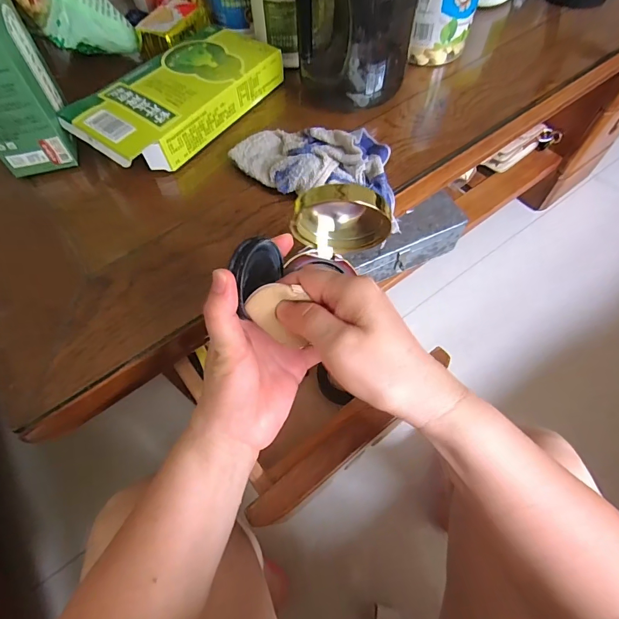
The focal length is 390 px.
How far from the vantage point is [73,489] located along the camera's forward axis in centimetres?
73.8

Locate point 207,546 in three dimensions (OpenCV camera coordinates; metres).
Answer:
(-0.067, 0.156, 0.257)

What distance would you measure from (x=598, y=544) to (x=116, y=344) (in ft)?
1.174

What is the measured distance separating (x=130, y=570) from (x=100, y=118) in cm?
40.0

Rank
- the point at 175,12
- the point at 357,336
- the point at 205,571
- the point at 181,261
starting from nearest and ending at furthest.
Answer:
the point at 357,336, the point at 205,571, the point at 181,261, the point at 175,12

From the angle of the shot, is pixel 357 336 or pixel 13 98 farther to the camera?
pixel 13 98

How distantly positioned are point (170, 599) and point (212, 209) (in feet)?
1.086

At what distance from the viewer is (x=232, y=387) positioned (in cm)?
25.2

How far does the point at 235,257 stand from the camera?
9.86 inches

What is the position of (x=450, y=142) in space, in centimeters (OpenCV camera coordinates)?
(15.9, -18.9, 44.1)

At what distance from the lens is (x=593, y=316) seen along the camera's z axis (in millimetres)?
967

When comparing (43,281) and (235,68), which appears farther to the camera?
(235,68)

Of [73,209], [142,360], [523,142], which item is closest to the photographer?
[142,360]

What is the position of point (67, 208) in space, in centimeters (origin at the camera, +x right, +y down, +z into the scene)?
(-26.0, -10.9, 41.9)

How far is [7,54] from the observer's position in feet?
1.089

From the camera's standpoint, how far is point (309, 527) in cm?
71.2

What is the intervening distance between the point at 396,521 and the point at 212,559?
0.522 m

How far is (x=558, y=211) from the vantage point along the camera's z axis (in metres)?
1.037

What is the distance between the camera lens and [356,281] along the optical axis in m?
0.230

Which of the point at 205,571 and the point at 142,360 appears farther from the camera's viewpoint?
the point at 142,360

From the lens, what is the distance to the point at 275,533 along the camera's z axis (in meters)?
0.706

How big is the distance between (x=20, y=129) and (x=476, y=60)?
25.43 inches

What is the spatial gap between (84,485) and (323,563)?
0.474 m
